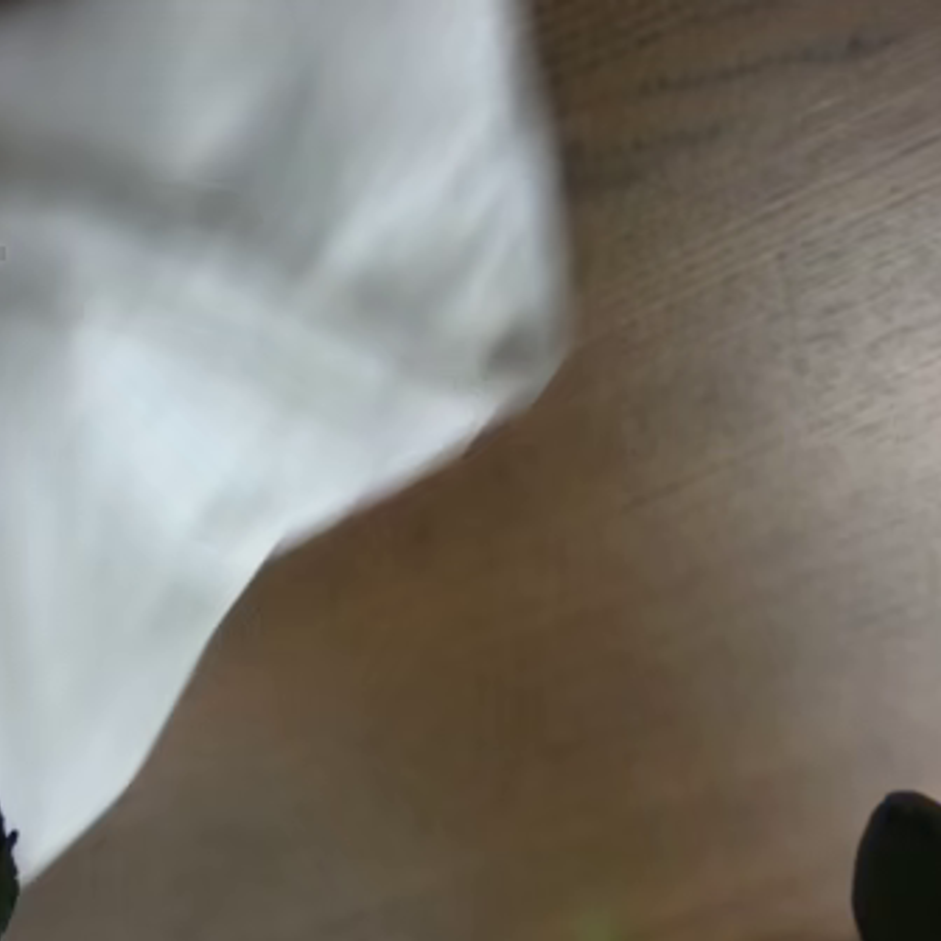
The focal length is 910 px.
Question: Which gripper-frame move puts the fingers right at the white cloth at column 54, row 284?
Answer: 7.9 centimetres to the left, 3.4 centimetres up and 11.6 centimetres forward.

